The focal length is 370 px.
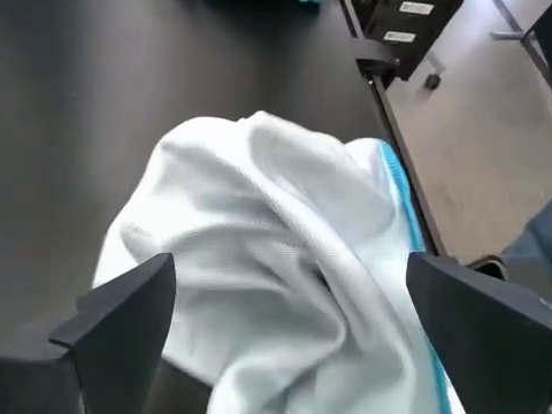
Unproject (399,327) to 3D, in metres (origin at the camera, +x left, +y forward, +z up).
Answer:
(-0.035, 0.108, -0.035)

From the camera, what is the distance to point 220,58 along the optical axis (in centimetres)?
27.7

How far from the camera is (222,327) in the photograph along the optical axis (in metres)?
0.15

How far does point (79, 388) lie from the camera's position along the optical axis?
59 millimetres

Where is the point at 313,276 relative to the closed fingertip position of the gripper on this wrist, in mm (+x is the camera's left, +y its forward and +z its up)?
(-8, 9, -2)

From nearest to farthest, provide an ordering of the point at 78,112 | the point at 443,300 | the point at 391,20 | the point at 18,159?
the point at 443,300
the point at 18,159
the point at 78,112
the point at 391,20

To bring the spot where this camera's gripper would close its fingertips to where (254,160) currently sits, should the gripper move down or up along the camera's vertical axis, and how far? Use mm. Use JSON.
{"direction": "up", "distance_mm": 34}

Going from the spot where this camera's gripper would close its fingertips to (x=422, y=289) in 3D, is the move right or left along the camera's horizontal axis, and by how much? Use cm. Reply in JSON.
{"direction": "right", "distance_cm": 3.4}

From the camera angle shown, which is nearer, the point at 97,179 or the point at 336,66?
the point at 97,179

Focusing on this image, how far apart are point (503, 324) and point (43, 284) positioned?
0.18m

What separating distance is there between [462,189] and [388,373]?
1.50 metres

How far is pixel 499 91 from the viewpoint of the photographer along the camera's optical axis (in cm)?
182.1

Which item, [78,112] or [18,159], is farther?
[78,112]

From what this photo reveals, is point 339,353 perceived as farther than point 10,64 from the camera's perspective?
No

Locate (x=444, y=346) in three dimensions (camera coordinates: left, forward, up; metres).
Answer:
(-0.041, 0.091, -0.034)

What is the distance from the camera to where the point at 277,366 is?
0.439 ft

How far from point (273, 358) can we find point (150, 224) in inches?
2.57

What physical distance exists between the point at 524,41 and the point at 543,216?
173.6 centimetres

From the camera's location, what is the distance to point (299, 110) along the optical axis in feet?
0.88

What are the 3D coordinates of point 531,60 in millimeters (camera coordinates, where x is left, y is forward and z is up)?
(-1351, 2035, 776)

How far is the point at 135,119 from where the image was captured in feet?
0.76

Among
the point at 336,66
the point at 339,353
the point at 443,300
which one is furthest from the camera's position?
the point at 336,66

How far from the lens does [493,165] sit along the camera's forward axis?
1553 mm

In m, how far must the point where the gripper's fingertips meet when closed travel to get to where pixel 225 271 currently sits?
0.03

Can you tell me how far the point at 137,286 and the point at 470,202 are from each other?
1.54 m

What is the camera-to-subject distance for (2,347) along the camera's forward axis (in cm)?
5.6

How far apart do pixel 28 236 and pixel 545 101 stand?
2.27 metres
